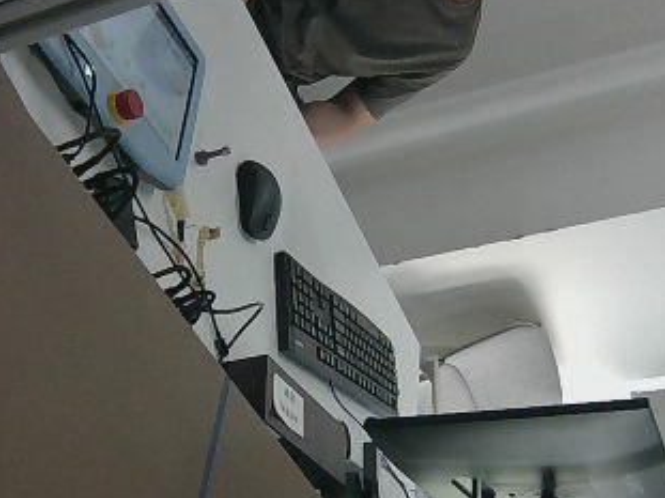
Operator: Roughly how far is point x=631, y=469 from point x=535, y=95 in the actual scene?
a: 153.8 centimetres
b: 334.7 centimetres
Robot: a
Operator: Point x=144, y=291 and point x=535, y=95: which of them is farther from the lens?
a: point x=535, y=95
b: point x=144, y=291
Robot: a
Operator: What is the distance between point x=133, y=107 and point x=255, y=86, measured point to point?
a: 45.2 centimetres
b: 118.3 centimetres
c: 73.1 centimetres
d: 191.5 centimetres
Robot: a
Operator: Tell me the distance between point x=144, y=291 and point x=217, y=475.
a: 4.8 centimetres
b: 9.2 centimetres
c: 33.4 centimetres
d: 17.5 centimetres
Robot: d
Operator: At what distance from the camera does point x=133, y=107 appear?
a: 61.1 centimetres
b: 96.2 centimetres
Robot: b
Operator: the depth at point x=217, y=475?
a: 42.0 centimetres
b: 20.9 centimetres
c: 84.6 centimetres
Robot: c
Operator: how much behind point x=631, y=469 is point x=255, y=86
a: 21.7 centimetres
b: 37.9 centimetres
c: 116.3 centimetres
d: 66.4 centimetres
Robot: a
